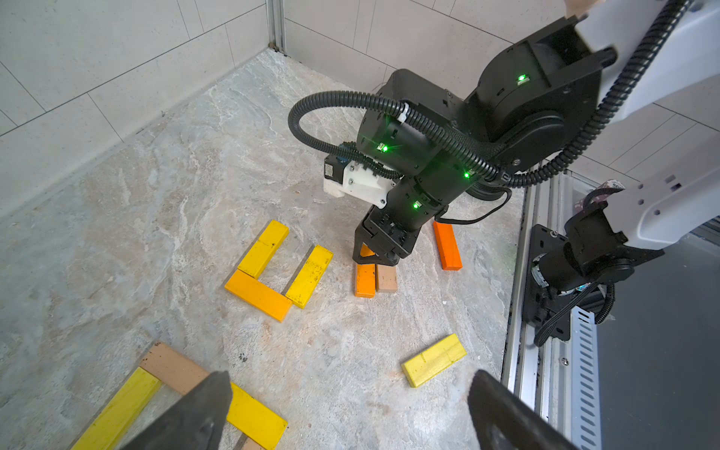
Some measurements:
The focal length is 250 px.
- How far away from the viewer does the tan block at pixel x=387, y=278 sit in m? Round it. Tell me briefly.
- Looks like 0.38 metres.
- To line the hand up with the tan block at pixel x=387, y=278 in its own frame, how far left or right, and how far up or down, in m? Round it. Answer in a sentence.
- It's 0.06 metres to the right and 0.14 metres down in the gripper's frame.
